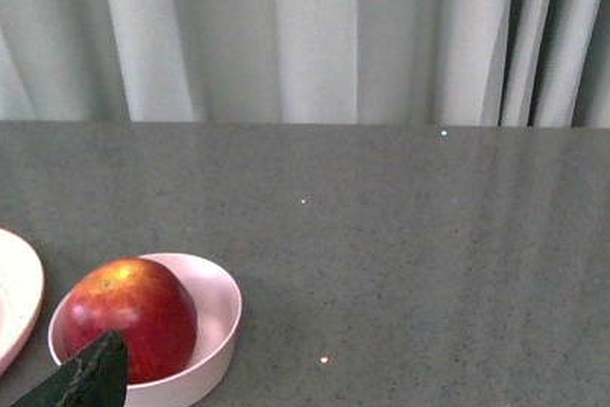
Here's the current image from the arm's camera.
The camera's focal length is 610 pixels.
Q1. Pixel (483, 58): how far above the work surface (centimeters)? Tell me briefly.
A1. Pixel (483, 58) is 9.2 centimeters above the work surface.

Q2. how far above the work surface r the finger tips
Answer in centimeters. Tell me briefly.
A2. The tool tip's height over the work surface is 22.6 centimeters.

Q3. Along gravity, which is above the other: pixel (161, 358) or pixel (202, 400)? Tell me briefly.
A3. Of pixel (161, 358) and pixel (202, 400), pixel (161, 358) is higher.

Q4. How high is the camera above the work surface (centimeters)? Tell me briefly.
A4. The camera is 29.9 centimeters above the work surface.

